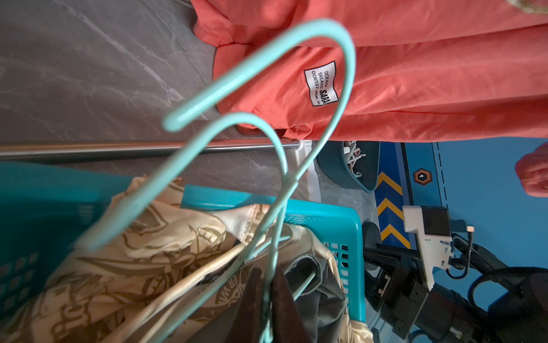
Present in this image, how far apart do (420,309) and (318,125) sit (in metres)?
0.247

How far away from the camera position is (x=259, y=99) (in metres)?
0.250

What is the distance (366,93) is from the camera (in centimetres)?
20.6

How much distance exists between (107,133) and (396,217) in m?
0.750

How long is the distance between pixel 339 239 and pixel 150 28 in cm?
34.6

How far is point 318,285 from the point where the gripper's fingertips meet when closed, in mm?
27

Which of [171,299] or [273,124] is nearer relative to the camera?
[171,299]

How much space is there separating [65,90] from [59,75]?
0.012 meters

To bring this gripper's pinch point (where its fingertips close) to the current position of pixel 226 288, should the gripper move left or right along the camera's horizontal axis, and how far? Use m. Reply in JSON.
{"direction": "left", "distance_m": 0.032}

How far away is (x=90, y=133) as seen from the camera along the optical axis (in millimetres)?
174

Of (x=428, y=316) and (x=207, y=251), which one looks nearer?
(x=207, y=251)

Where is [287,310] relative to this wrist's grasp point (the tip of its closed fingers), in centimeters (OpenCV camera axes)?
(0.6, -0.8, -3.5)

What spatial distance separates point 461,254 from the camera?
381mm

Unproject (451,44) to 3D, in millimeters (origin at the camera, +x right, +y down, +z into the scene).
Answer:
(140, -88, 145)

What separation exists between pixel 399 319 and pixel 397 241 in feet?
1.599

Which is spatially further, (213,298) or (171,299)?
(171,299)

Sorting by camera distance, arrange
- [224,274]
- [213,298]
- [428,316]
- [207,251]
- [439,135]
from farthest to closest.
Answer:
1. [428,316]
2. [439,135]
3. [207,251]
4. [224,274]
5. [213,298]

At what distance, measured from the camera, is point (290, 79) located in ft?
0.762

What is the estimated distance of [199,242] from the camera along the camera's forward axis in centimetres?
14.5

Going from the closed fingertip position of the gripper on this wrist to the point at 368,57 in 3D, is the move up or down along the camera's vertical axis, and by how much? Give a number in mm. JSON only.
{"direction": "up", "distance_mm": 148}

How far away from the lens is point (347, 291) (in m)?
0.268

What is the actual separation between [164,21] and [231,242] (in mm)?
250

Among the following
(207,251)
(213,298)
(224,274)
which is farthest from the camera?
(207,251)

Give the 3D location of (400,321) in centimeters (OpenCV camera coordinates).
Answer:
(16.0, 17.2, 23.0)

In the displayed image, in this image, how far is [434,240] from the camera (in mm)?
237

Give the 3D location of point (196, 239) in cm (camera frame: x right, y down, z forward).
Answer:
(-5.4, 4.9, 14.3)

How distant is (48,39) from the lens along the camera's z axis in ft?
0.534
